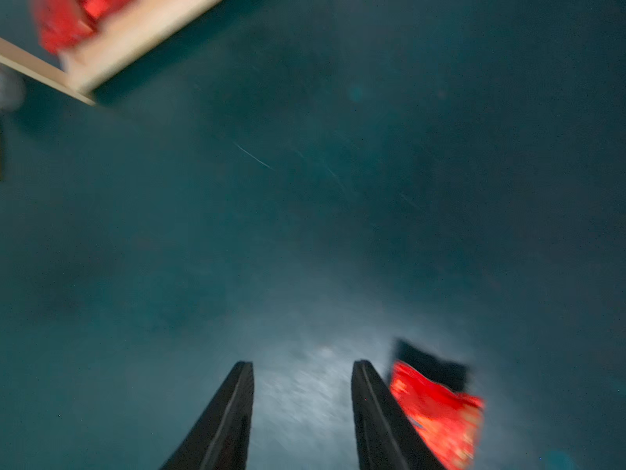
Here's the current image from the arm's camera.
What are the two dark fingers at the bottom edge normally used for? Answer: Gripping and picking up objects.
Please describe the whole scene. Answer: A gripper with two dark fingers is over a dark blue-green surface. A shiny red packet with a black part lies near the right finger. In the top left corner there is part of a light wooden box or tray with something red in it.
What depth would a depth sensor at the camera report for the spot at (92, 82)? Answer: That's 269 mm.
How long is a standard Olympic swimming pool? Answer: A standard Olympic swimming pool is 50 metres long.
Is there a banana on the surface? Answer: No, there is no banana in view.
is the camera less than 400 mm away from the red bag at (437, 410)
(yes/no) Answer: yes
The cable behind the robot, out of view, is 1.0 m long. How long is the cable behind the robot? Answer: The cable is 1.0 m long.
How distant is the spot at (202, 305) from the spot at (459, 246)? Answer: I'd say 225 mm.
